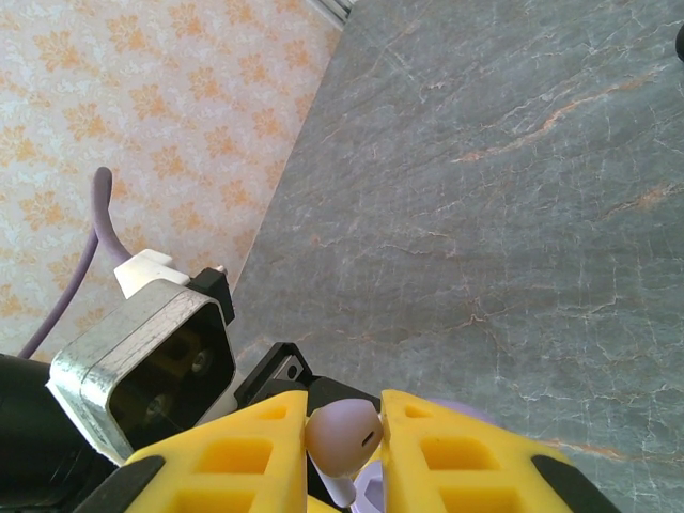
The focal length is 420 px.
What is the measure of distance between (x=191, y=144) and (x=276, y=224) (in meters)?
0.203

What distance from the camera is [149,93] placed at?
0.644m

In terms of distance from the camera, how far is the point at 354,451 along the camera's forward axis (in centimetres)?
8.2

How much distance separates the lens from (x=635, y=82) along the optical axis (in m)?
0.315

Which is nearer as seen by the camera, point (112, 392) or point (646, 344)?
point (112, 392)

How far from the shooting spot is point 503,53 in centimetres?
42.6

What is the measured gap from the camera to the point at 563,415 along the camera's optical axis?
274mm

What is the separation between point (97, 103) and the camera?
0.608 meters

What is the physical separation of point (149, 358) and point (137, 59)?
0.662 m

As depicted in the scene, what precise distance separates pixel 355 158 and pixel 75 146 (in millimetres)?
409

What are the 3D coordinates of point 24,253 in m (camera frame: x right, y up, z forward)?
(-0.460, -0.001, 0.591)

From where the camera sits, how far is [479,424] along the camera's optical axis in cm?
7.3

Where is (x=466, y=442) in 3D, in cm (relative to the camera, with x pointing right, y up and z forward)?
(2.0, -3.2, 6.9)

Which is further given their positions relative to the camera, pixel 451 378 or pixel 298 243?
pixel 298 243

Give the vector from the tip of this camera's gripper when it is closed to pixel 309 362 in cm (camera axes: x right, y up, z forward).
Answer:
(-4.3, -9.2, 39.2)

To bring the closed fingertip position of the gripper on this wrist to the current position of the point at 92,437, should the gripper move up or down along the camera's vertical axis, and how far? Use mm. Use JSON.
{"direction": "down", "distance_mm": 18}

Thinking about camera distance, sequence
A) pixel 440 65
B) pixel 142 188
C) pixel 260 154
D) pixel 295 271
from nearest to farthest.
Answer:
pixel 440 65 → pixel 295 271 → pixel 142 188 → pixel 260 154

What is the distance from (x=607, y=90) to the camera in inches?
12.98

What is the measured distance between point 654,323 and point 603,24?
0.852 feet

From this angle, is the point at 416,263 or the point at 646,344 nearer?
the point at 646,344

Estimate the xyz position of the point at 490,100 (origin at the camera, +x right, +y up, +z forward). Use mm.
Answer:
(145, 153, 419)

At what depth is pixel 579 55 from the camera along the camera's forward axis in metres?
0.359

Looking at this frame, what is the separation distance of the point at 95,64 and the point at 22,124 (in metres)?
0.129

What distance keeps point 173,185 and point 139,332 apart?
63.5 centimetres

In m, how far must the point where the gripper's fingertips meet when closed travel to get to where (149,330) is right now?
0.061

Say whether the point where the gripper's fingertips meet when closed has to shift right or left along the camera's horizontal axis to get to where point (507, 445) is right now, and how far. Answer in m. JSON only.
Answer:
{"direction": "right", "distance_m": 0.025}

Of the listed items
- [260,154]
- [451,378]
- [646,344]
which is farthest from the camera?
[260,154]
